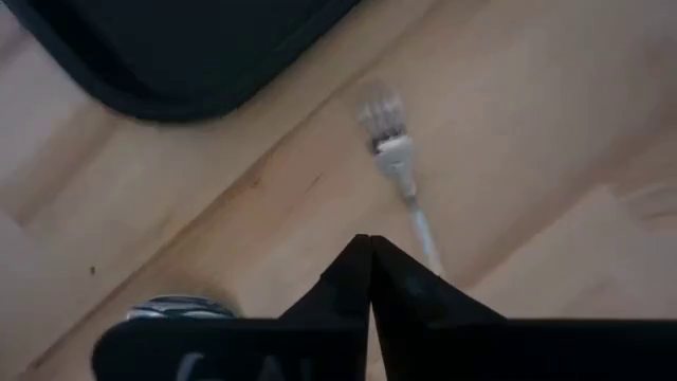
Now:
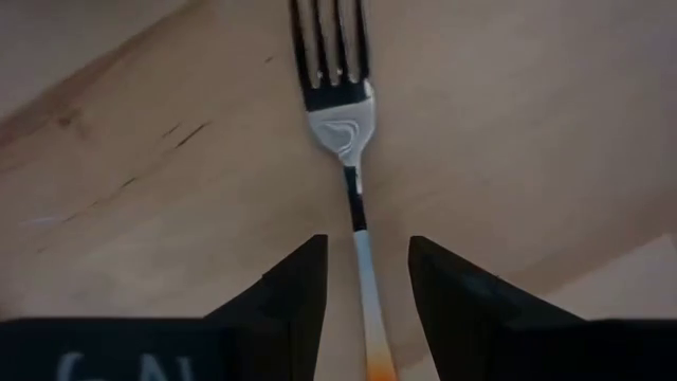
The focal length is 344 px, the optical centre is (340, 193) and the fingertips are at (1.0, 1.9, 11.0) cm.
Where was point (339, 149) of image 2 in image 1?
[393, 174]
